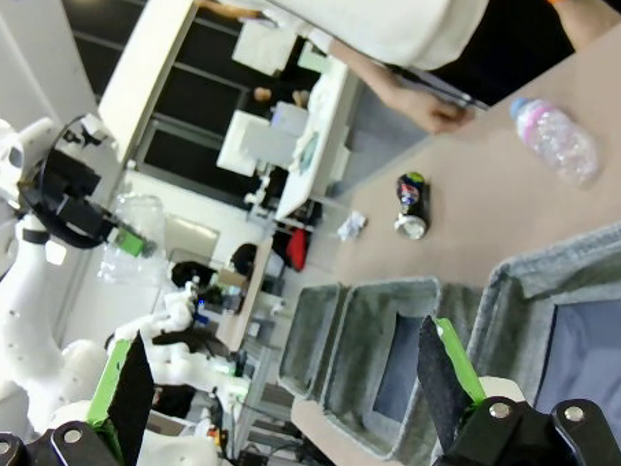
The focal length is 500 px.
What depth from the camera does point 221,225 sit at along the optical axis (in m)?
6.437

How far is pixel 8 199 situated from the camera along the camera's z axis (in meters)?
0.577

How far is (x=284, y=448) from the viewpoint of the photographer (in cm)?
251.2

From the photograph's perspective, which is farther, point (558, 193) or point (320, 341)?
point (320, 341)

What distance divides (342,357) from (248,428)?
1695 mm

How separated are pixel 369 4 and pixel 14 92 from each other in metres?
2.802

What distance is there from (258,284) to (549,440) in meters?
2.263

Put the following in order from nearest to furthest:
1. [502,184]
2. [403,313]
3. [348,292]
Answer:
[502,184] < [403,313] < [348,292]

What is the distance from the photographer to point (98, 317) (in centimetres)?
568.2

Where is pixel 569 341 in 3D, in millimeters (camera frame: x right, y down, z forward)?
(238, 101, 413)

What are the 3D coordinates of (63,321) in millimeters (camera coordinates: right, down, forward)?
(-2944, 1101, 5512)

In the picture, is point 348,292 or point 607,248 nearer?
point 607,248

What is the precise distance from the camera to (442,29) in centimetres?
69.0

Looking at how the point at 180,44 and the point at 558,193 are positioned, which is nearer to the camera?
the point at 558,193

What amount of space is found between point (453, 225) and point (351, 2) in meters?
0.361

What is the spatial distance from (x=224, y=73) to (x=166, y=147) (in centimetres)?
134.2

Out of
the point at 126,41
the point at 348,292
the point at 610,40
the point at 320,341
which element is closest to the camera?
the point at 610,40

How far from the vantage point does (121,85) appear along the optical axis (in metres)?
6.327

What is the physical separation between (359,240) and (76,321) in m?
5.470

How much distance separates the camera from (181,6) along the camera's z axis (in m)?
6.581

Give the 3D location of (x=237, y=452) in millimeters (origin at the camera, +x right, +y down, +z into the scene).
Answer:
(-334, 1072, 2277)

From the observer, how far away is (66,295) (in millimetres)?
5348

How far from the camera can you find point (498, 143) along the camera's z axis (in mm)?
671
